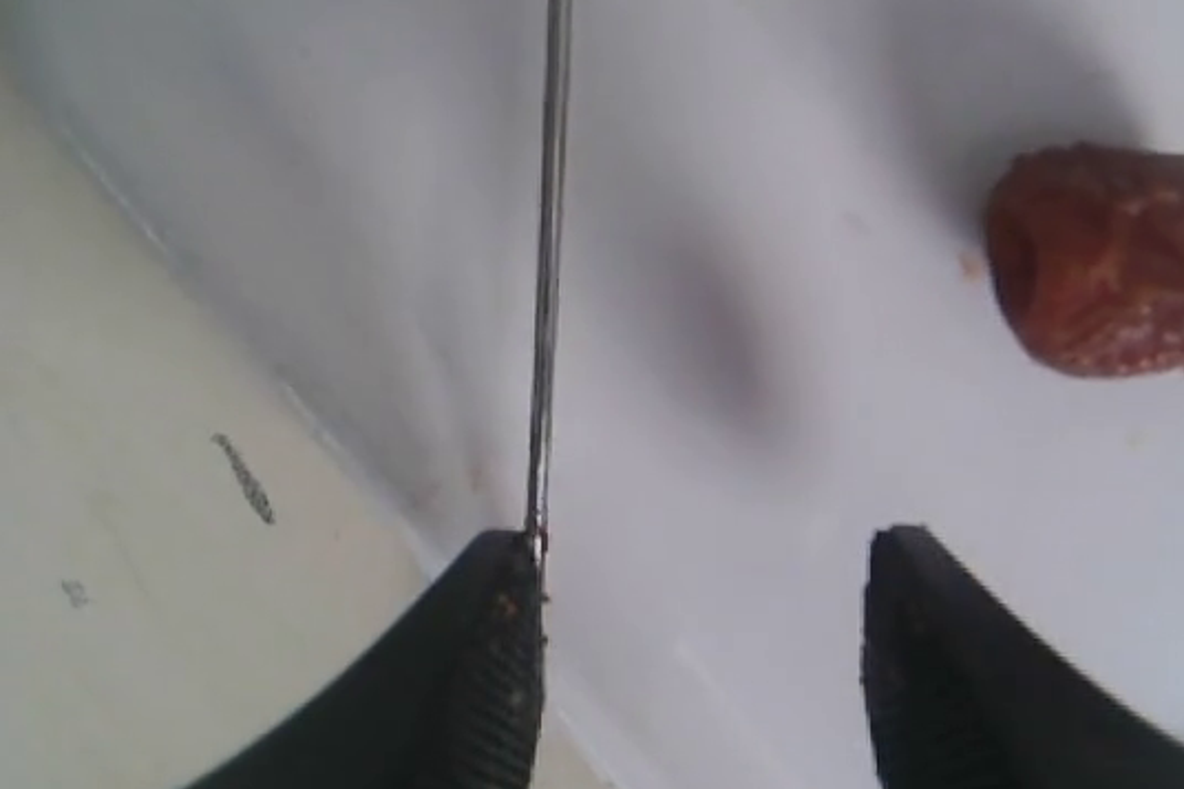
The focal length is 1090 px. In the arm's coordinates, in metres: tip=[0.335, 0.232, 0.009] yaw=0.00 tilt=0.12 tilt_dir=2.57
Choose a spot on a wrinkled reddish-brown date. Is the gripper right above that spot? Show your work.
Wrinkled reddish-brown date: pixel (1127, 266)
Going straight down, the gripper lands at: (720, 522)
Error right in the picture ≈ 0.039 m
Error up in the picture ≈ 0.042 m
Picture right, in the arm's axes = (cos(yaw), sin(yaw)) = (cos(0.00), sin(0.00)) = (1.000, 0.000)
Picture up, in the arm's axes = (-sin(yaw), cos(yaw)) = (0.000, 1.000)
Move = error right · picture right + error up · picture up = 0.039 · (1.000, 0.000) + 0.042 · (0.000, 1.000) = (0.039, 0.042) m
Goal = tip + move = (0.335, 0.232) + (0.039, 0.042) = (0.374, 0.274) m
Length of the move = √(0.039² + 0.042²) = 0.057 m
Lined up (within 0.02 m)? 0.057 ≥ 0.02, so no
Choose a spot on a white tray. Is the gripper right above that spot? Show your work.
White tray: pixel (279, 18)
Going straight down, the gripper lands at: (720, 522)
Error right in the picture ≈ -0.054 m
Error up in the picture ≈ 0.061 m
Picture right, in the arm's axes = (cos(yaw), sin(yaw)) = (cos(0.00), sin(0.00)) = (1.000, 0.000)
Picture up, in the arm's axes = (-sin(yaw), cos(yaw)) = (0.000, 1.000)
Move = error right · picture right + error up · picture up = -0.054 · (1.000, 0.000) + 0.061 · (0.000, 1.000) = (-0.054, 0.061) m
Goal = tip + move = (0.335, 0.232) + (-0.054, 0.061) = (0.281, 0.293) m
Length of the move = √((-0.054)² + 0.061²) = 0.081 m
Lined up (within 0.02 m)? 0.081 ≥ 0.02, so no
